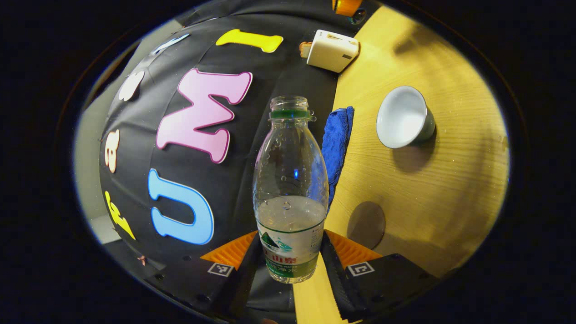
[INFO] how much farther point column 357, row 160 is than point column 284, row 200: 16.8 centimeters.
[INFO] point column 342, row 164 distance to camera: 32.3 centimeters.
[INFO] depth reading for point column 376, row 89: 22.4 centimeters.
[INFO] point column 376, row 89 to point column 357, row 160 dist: 17.8 centimeters.
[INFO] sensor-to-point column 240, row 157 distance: 43.5 centimeters.
